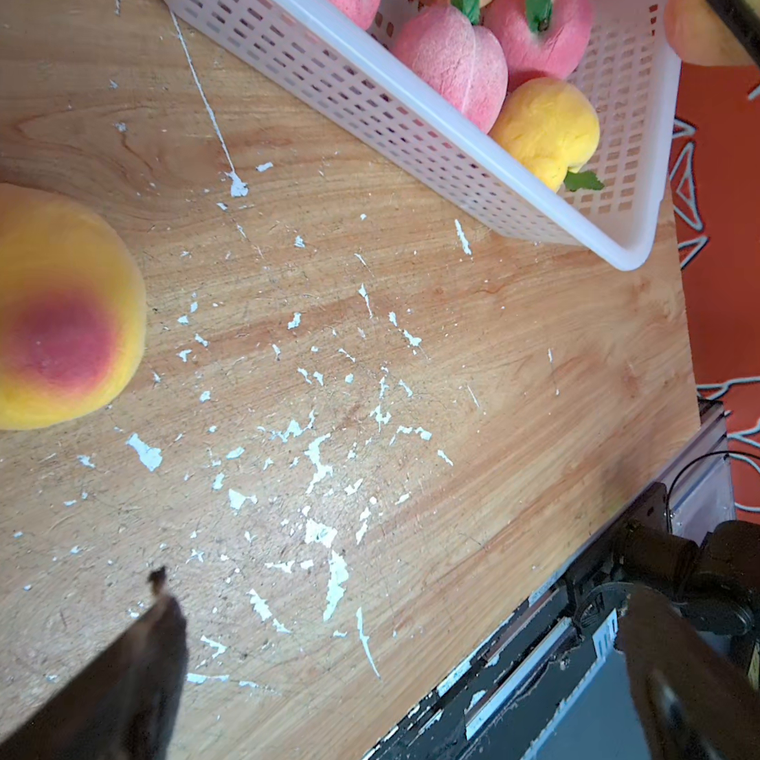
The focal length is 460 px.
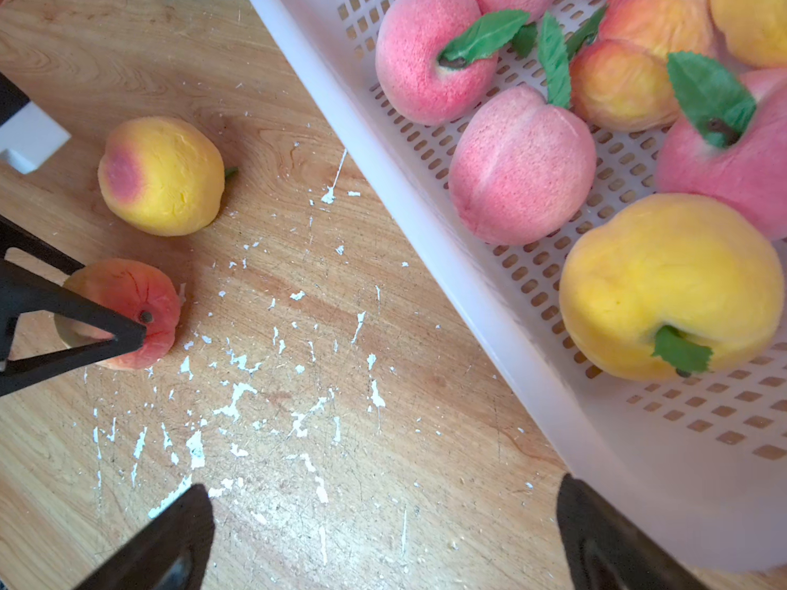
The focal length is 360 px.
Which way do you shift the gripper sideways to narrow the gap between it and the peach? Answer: right
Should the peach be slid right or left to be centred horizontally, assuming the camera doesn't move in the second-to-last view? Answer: right
